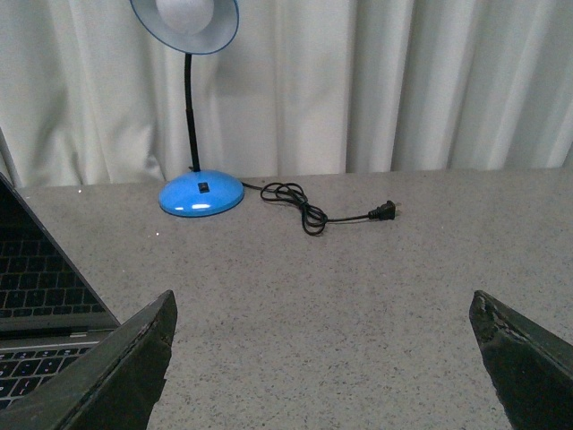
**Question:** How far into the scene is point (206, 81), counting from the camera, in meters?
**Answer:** 0.583

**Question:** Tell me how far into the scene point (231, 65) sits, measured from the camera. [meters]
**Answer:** 0.580

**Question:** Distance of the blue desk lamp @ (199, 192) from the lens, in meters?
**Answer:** 0.568

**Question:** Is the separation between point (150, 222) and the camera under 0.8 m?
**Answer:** yep

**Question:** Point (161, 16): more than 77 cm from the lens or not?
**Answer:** nope

